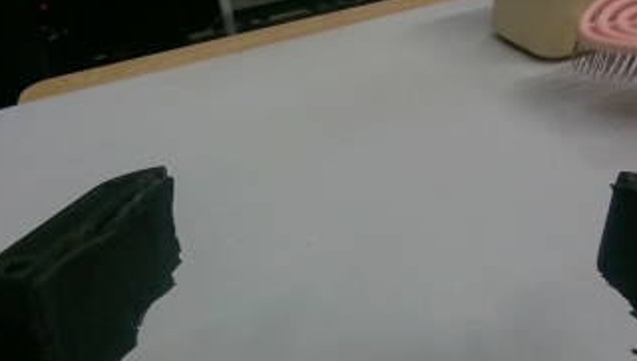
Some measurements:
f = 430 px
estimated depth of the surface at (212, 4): 161.5 centimeters
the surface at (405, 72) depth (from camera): 33.0 centimeters
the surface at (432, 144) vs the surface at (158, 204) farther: the surface at (432, 144)
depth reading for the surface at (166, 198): 8.5 centimeters
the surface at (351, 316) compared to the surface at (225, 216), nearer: the surface at (351, 316)
